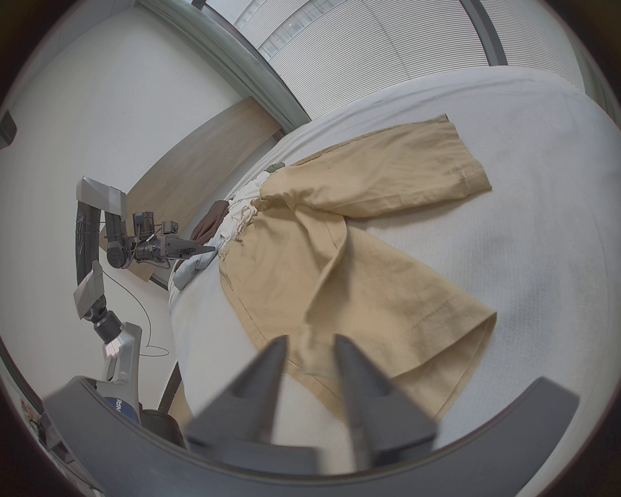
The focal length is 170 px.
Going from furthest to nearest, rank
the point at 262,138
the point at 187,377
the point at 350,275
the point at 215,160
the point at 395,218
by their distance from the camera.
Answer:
the point at 262,138, the point at 215,160, the point at 187,377, the point at 395,218, the point at 350,275

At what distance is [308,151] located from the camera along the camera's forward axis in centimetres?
50.7

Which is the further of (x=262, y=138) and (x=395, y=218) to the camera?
(x=262, y=138)

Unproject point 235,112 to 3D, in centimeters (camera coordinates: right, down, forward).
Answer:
(-55.4, -102.9, 97.5)

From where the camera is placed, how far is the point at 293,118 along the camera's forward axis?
1.117m

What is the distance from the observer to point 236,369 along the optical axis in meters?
0.161

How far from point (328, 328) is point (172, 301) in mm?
664

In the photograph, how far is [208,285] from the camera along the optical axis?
35.0cm

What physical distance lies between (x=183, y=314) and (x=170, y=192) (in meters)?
0.802

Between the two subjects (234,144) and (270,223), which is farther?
(234,144)

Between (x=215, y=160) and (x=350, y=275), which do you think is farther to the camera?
(x=215, y=160)

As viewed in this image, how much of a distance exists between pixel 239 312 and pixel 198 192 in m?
0.984

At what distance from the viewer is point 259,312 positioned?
0.642 feet

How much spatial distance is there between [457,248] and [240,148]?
1.320 m

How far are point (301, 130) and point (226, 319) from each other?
1.168 meters

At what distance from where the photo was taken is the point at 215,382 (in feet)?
0.536

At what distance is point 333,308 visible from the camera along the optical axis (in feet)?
0.399

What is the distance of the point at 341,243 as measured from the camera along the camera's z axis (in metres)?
0.143

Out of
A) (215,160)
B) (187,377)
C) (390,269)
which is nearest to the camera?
(390,269)

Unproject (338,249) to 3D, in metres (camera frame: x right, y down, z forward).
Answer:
(0.024, 0.001, 0.141)

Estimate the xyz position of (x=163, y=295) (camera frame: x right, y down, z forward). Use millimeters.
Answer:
(-961, 306, 865)

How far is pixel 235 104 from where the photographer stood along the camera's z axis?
3.169 feet

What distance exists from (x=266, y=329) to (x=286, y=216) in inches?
7.06
